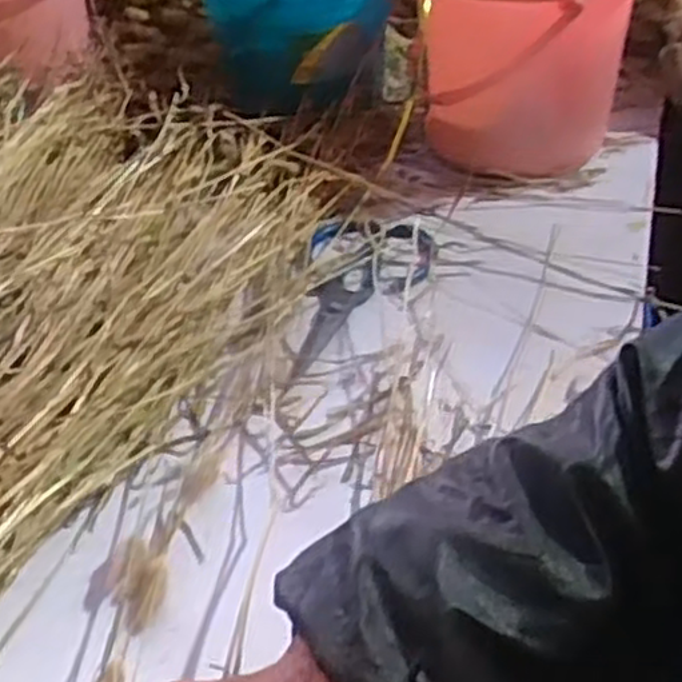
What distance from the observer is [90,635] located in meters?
0.536

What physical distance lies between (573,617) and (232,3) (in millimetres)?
700

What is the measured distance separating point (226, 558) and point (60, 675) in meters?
0.111

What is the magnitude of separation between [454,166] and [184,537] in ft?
1.533

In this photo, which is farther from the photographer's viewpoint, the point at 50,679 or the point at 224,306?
the point at 224,306

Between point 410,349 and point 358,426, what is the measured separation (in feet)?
0.305

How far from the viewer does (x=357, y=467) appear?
62.4 centimetres

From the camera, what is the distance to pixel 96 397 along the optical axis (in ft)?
2.071

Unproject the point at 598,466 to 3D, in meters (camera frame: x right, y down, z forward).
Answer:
(0.102, 0.050, 0.384)

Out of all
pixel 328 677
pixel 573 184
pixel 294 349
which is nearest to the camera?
pixel 328 677

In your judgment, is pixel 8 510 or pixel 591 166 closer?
pixel 8 510

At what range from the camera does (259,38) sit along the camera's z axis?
892 millimetres

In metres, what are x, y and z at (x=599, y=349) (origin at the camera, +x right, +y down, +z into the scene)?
(0.186, 0.005, 0.691)

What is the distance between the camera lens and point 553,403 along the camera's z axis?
0.645 meters

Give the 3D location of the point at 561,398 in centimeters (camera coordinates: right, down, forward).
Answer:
(14.9, 3.8, 65.1)

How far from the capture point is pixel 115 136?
90.4 centimetres

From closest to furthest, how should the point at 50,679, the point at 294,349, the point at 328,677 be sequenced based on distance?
the point at 328,677 < the point at 50,679 < the point at 294,349

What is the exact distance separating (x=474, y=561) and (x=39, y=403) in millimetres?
381

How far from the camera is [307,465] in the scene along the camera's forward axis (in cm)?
62.5

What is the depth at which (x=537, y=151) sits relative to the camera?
902 millimetres

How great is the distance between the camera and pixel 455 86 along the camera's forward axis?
83.0cm

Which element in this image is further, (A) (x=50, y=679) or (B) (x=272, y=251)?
(B) (x=272, y=251)

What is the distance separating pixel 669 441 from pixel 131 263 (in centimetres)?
53.0
